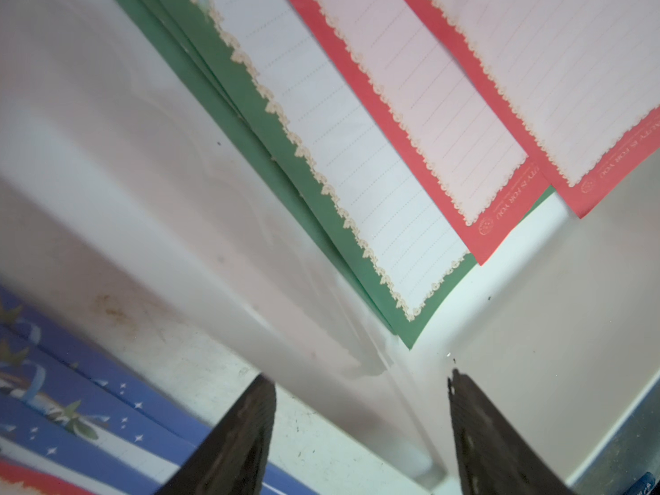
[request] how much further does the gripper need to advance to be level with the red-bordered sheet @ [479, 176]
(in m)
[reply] 0.083 metres.
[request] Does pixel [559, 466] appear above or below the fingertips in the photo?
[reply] Below.
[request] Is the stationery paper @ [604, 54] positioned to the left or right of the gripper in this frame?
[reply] Right.
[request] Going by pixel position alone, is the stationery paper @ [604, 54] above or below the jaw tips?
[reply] Above.
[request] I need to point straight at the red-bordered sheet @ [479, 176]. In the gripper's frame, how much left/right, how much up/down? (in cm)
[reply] Right: 6.0 centimetres / up: 3.9 centimetres.
